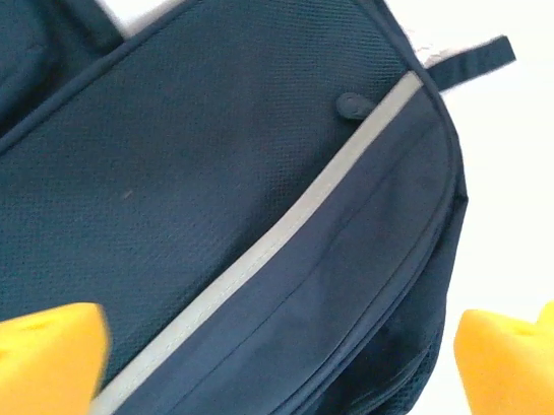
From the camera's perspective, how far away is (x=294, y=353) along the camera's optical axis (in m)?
0.188

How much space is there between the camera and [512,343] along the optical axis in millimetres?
74

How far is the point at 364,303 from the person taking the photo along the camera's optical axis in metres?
0.206

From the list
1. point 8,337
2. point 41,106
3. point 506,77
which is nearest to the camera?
point 8,337

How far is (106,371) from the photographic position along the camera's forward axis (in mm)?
159

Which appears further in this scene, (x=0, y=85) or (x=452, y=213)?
(x=452, y=213)

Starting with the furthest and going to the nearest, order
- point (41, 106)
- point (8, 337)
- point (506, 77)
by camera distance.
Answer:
point (506, 77) > point (41, 106) > point (8, 337)

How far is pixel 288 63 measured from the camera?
0.191 meters

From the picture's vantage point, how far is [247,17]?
184 millimetres

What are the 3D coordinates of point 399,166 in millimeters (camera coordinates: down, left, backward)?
(-22, -66, -213)

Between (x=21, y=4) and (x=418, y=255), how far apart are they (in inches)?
8.87

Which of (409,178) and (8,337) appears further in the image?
(409,178)

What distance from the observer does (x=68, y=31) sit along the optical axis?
16.6 centimetres

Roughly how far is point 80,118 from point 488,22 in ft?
1.121

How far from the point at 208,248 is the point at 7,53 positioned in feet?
0.378

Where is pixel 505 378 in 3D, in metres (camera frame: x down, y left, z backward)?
(0.033, -0.044, -0.076)

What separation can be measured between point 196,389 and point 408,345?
0.130 metres

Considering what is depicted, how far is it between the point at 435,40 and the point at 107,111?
0.275 metres

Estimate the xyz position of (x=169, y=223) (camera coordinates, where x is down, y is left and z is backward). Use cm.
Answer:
(0.7, 4.6, -17.0)

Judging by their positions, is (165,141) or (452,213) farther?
(452,213)

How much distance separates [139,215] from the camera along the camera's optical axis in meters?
0.166

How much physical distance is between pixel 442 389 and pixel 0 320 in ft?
0.989

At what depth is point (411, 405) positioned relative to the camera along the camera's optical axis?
0.803 feet
